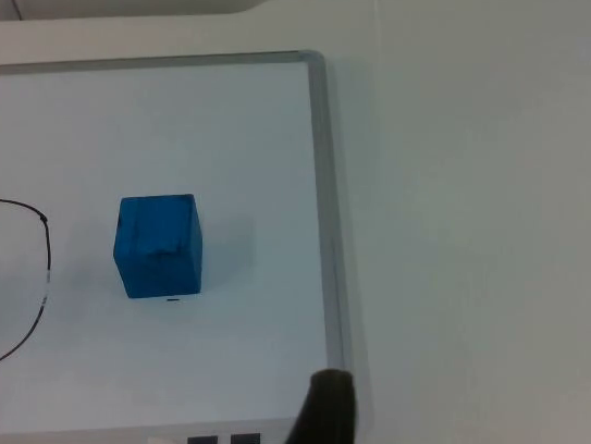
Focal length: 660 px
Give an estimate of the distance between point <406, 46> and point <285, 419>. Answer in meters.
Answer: Close to 0.402 meters.
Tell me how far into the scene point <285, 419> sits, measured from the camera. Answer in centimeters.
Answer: Its depth is about 39.2 centimeters.
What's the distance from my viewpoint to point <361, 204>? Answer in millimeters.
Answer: Maybe 511 millimeters.
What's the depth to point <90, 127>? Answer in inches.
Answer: It's about 22.8 inches away.
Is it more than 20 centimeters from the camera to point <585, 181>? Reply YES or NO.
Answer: YES
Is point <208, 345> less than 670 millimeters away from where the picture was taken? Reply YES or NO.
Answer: YES
